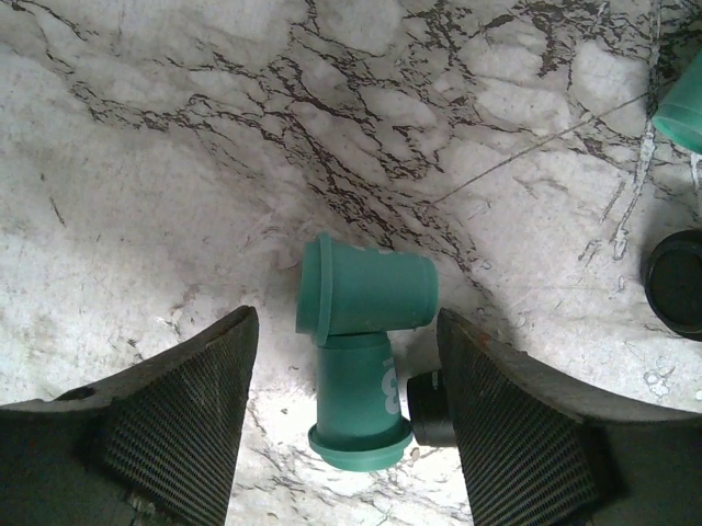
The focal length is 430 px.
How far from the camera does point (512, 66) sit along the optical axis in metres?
0.144

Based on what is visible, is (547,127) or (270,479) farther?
(270,479)

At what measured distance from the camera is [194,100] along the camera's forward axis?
5.79 inches

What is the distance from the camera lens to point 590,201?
0.152 metres

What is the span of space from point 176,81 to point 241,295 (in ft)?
0.256

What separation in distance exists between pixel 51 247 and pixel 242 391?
0.312ft

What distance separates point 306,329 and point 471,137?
3.38 inches

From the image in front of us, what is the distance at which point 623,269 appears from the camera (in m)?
0.156

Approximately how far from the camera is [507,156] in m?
0.149

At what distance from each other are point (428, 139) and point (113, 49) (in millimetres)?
112

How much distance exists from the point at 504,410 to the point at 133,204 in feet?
0.456

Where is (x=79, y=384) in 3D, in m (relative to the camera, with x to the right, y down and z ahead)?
(-0.107, 0.047, 0.168)

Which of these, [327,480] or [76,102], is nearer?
[76,102]

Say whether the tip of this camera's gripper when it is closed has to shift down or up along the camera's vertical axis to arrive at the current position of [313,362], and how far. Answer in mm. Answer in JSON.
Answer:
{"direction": "down", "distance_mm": 20}

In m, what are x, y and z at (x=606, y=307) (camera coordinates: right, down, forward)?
(0.095, 0.016, 0.159)

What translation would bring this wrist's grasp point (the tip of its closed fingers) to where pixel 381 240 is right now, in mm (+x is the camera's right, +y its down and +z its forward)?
(17, -27, 6)

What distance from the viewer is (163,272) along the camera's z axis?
0.159 metres

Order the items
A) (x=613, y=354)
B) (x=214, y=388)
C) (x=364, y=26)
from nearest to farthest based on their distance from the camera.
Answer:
1. (x=214, y=388)
2. (x=364, y=26)
3. (x=613, y=354)

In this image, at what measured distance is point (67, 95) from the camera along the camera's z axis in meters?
0.147

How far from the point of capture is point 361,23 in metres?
0.142

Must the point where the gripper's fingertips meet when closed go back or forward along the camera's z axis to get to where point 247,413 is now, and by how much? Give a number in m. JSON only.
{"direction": "forward", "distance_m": 0.020}

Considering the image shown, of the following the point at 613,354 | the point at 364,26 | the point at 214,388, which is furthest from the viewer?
the point at 613,354

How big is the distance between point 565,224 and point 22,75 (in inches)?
7.75

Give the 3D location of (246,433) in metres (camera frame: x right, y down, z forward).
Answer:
(-0.042, 0.068, 0.171)

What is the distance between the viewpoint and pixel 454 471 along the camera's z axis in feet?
0.568

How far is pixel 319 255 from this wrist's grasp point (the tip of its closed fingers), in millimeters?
28
